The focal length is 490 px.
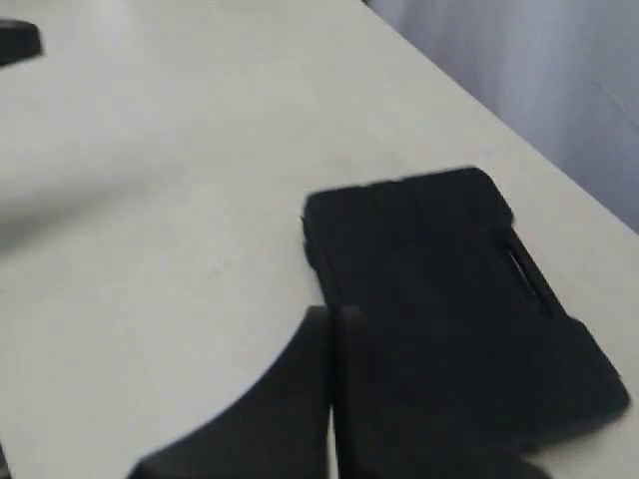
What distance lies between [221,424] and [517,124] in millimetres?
1131

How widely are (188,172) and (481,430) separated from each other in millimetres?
409

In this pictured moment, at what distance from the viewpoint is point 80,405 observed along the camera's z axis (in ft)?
1.331

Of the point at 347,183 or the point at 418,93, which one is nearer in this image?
the point at 347,183

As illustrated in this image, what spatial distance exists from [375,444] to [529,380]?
1.346 feet

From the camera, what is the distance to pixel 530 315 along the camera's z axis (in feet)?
1.508

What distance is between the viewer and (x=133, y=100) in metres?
0.646

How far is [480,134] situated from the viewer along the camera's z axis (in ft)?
2.363

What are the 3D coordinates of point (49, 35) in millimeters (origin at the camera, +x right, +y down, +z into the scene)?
(-380, -261, 703)

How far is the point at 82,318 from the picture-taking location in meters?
0.452

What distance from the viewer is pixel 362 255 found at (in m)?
0.474

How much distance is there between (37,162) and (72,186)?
55 mm

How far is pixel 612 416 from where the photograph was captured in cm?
41.1

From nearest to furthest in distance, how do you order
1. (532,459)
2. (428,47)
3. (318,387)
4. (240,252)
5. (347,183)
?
1. (318,387)
2. (532,459)
3. (240,252)
4. (347,183)
5. (428,47)

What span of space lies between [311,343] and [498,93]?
3.645 feet

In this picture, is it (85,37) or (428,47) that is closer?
(85,37)

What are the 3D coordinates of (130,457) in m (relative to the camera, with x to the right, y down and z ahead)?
(-0.147, 0.186, 0.389)

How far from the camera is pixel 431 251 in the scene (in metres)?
0.489

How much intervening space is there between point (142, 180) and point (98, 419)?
265mm

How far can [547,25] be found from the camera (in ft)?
3.109

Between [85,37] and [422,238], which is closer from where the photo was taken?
[422,238]

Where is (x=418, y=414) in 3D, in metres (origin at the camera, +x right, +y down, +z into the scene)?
(0.014, 0.028, 0.071)

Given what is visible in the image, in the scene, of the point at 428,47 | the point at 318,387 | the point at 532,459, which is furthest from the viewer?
the point at 428,47
